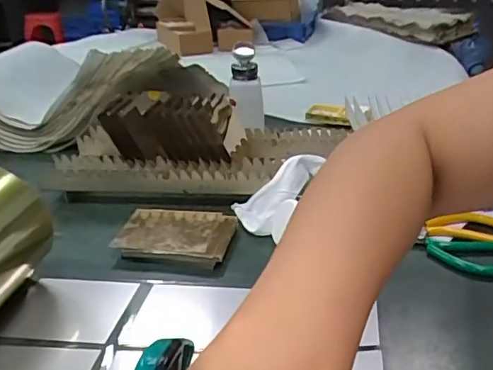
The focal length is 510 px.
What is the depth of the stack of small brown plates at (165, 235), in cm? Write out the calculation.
Opposite edges: (121, 228), (229, 244)
Actual size ≈ 11.9 cm
Size in pixels = √((229 - 121)² + (244 - 228)²) = 109 px
Depth = focal length × actual size / size in pixels = 510 × 11.9 / 109 = 55.7 cm
